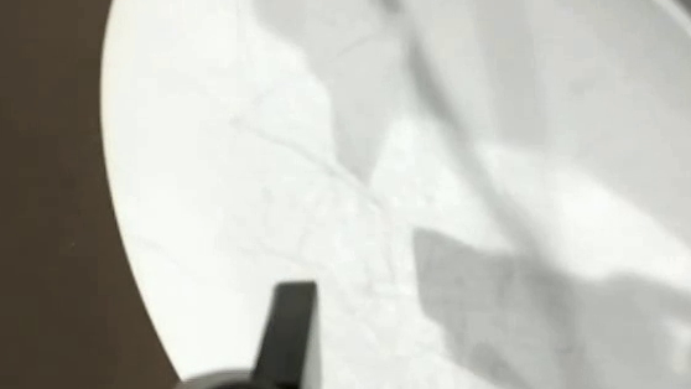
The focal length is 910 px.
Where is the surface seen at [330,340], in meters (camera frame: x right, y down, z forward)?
(-0.004, 0.039, 0.245)

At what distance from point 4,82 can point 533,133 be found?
0.21 meters

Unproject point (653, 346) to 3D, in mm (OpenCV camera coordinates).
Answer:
(62, 30, 178)

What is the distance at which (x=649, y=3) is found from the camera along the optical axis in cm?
14.7

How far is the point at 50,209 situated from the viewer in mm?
334

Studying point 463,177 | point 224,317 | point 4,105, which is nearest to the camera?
point 463,177

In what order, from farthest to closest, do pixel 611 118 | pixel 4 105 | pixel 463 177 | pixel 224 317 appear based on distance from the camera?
pixel 4 105
pixel 224 317
pixel 463 177
pixel 611 118

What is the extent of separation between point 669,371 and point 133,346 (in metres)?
0.22

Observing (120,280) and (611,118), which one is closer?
(611,118)

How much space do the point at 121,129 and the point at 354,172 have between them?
73mm

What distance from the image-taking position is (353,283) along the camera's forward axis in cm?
23.1

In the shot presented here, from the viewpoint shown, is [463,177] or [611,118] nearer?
[611,118]

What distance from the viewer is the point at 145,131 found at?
247 mm

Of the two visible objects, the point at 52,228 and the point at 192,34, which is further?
the point at 52,228

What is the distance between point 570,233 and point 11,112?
21.6cm

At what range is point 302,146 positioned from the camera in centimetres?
22.2

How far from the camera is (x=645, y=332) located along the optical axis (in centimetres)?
17.8

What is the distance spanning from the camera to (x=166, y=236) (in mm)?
262

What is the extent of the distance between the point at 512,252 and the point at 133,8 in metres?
0.11

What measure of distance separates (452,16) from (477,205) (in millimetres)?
42

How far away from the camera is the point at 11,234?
361 mm

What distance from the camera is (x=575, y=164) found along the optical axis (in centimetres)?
17.3

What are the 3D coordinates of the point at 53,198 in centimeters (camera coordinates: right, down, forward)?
(-10.3, 0.2, 32.9)
